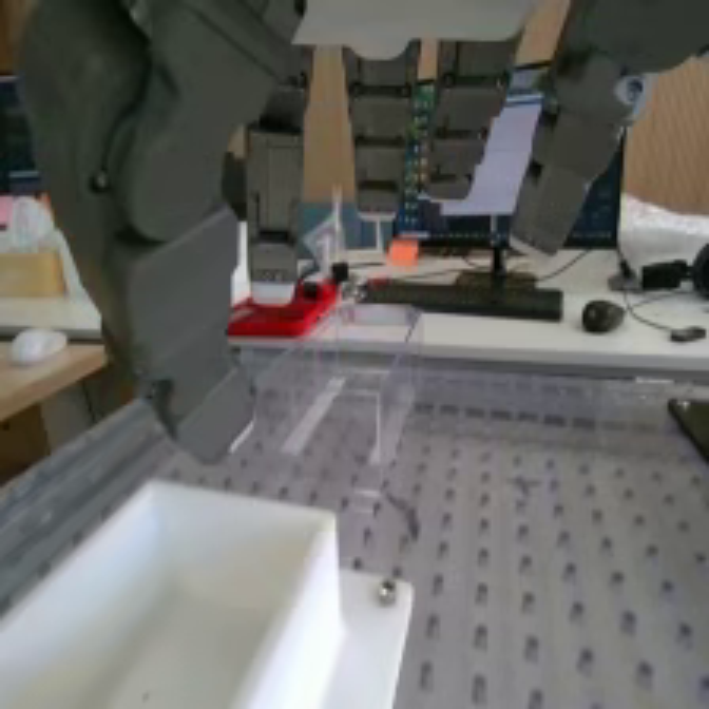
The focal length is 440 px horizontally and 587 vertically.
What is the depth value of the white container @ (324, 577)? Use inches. 7.5 inches
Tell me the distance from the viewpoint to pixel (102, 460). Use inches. 14.6 inches
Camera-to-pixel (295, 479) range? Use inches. 13.1 inches
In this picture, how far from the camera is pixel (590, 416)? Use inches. 15.5 inches
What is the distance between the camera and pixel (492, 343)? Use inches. 30.1 inches
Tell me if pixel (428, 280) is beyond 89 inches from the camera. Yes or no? no
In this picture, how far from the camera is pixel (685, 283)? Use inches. 40.0 inches
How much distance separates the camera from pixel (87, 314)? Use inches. 40.7 inches
